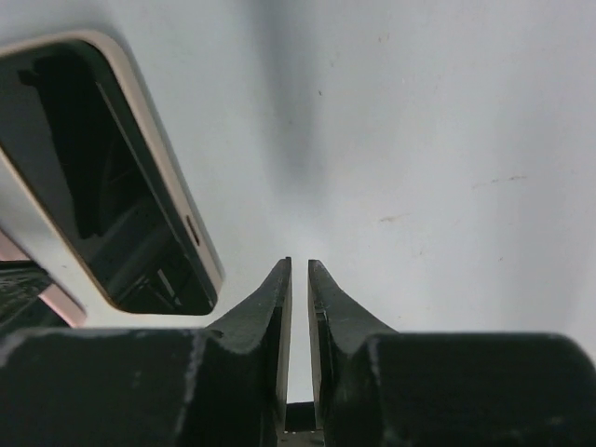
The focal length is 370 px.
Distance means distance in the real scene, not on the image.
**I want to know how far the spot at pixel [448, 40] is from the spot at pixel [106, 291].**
0.220 m

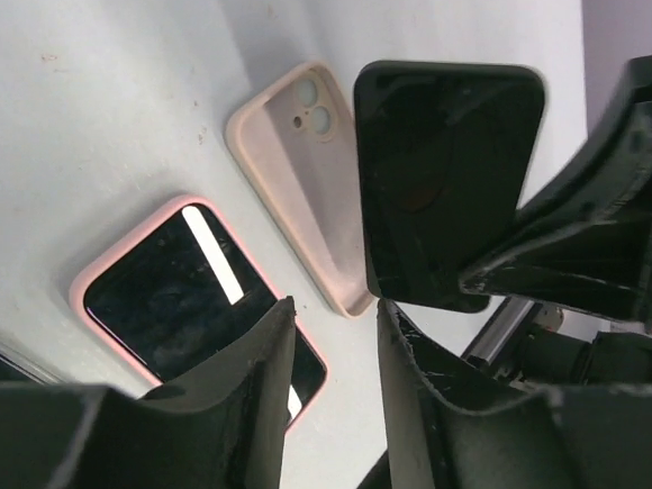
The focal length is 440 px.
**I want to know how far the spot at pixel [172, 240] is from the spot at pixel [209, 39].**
0.096 m

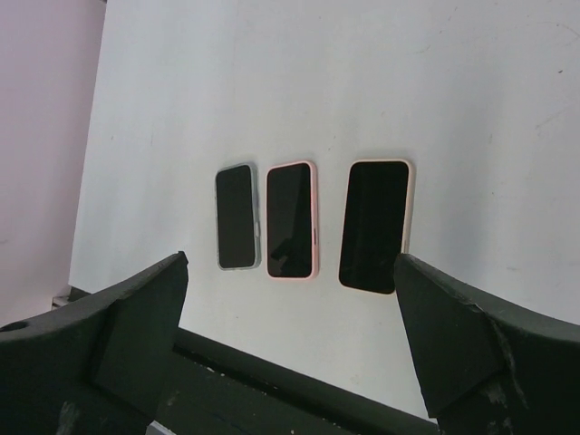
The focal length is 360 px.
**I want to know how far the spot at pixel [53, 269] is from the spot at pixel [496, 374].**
0.936 m

